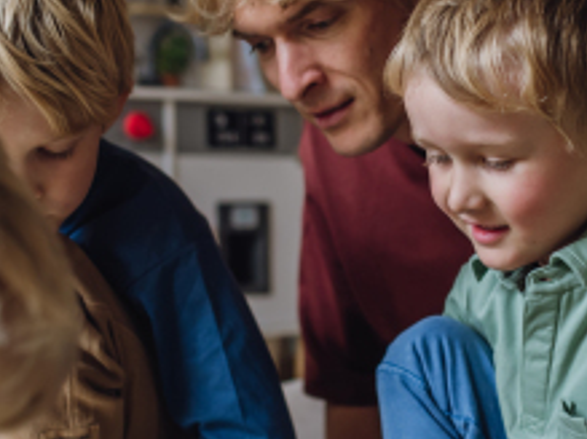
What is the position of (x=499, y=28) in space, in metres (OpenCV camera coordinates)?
(0.17, -0.16, 1.07)

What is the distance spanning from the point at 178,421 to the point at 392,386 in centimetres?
29

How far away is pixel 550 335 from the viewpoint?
3.55 feet

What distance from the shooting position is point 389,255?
1.52 metres

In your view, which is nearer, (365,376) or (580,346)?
(580,346)

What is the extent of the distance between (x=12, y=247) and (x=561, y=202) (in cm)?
54

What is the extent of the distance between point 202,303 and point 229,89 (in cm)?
237

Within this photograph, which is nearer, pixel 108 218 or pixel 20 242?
pixel 20 242

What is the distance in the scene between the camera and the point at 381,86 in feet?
4.46

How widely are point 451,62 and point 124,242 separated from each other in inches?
17.3

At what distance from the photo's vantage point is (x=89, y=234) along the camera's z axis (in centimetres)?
137

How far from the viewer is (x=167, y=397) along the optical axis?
54.5 inches

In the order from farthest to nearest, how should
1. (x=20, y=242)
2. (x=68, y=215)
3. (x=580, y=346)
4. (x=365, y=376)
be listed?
(x=365, y=376) > (x=68, y=215) > (x=580, y=346) > (x=20, y=242)

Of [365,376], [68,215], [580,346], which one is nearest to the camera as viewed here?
[580,346]

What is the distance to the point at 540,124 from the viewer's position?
1055 mm

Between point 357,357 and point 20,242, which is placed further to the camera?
point 357,357

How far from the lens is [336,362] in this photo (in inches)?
63.0

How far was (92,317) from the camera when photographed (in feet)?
4.19

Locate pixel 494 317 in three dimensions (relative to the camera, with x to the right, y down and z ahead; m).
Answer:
(0.18, 0.09, 1.17)

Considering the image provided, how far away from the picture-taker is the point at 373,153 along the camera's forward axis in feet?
4.99

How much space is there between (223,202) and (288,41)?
7.35 feet

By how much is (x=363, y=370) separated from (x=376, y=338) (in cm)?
4

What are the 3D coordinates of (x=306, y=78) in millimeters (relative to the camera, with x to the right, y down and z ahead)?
(15, -146, 1360)
